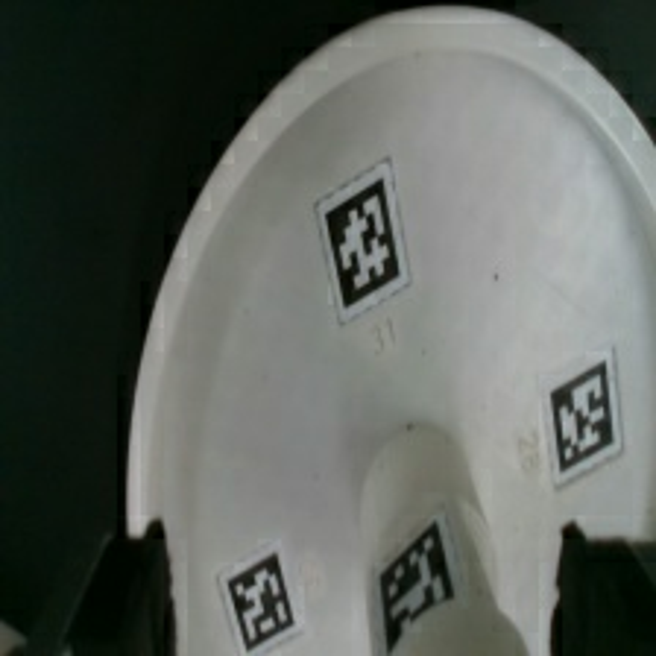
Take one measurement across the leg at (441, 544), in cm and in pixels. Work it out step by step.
True size: about 4.0 cm
Opposite edges: (364, 555), (486, 539)
Size in the image = sqrt((486 - 364)^2 + (555 - 539)^2) = 123 px
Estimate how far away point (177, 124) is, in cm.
14.8
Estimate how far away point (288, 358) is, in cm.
16.3
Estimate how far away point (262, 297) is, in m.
0.16
